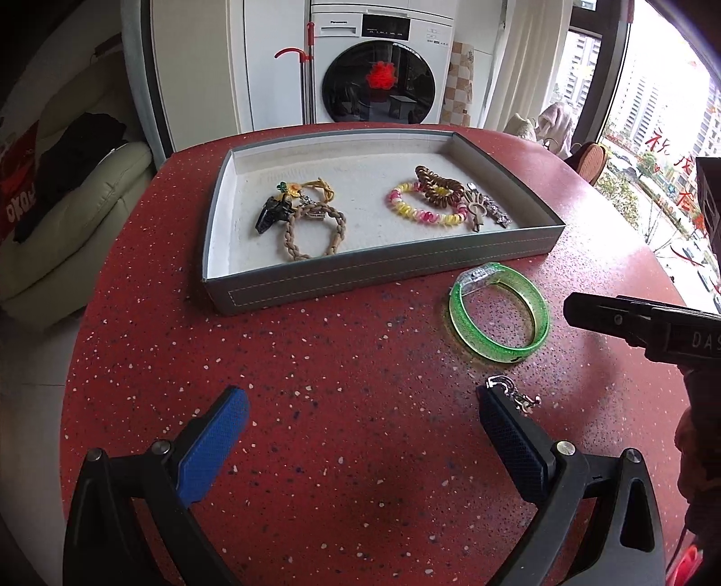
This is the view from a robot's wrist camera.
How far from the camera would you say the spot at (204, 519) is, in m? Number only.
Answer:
0.096
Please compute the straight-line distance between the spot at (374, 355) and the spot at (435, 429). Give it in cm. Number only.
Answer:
5.4
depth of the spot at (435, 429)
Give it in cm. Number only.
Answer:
13.4
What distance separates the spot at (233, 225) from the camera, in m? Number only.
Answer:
0.220
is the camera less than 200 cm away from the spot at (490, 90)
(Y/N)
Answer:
Y
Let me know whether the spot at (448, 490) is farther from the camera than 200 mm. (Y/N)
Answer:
N
